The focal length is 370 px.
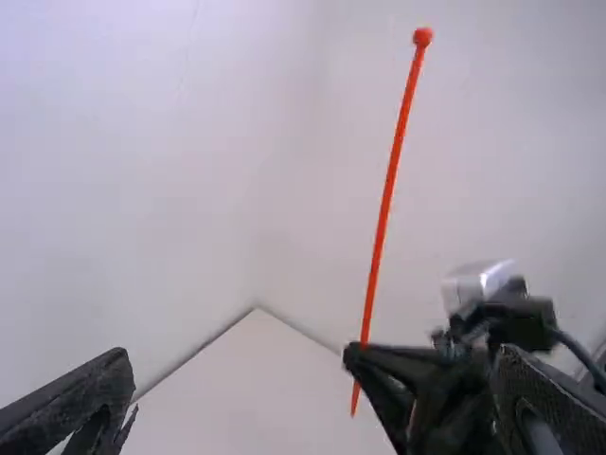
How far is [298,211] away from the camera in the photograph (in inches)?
39.09

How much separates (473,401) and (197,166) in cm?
52.4

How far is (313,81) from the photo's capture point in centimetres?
83.4

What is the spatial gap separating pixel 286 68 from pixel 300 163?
28.2 centimetres

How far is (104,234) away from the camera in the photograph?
0.49 meters

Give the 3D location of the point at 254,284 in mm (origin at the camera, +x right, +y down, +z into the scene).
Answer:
(-158, 149, 1030)

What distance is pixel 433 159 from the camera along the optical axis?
0.83 m

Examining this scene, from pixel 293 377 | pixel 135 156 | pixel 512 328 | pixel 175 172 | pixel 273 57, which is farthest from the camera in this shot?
pixel 293 377

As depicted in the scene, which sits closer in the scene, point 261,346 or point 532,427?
point 532,427

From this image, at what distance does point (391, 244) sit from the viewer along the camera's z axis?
91.7 cm

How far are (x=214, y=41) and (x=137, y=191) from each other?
23.4cm

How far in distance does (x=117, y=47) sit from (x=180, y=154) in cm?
18.1

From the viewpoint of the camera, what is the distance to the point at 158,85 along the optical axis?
46.0 centimetres

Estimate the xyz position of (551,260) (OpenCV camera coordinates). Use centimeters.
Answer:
(51.4, 6.2, 78.4)

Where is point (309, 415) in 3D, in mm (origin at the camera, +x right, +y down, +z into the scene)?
(-5, 408, 814)

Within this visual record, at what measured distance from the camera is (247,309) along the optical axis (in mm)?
1063

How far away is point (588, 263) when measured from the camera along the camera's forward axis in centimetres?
75.8

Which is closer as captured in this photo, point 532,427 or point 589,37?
point 532,427

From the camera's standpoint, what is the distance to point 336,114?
0.89 meters

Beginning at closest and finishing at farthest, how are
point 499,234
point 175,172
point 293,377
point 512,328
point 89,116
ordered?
point 512,328 → point 89,116 → point 175,172 → point 499,234 → point 293,377

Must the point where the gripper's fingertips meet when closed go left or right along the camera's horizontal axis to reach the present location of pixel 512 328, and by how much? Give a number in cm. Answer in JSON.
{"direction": "right", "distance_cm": 9.9}

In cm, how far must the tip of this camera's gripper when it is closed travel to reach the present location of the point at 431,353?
15.6

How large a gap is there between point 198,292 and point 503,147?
70.7cm

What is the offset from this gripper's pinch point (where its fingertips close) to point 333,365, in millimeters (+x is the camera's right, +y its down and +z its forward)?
(61, 328, 903)

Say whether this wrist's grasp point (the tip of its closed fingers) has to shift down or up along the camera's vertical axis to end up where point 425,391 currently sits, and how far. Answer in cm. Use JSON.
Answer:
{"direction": "down", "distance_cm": 5.3}

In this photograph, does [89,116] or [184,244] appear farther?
[184,244]

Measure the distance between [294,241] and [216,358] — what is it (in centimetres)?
35.9
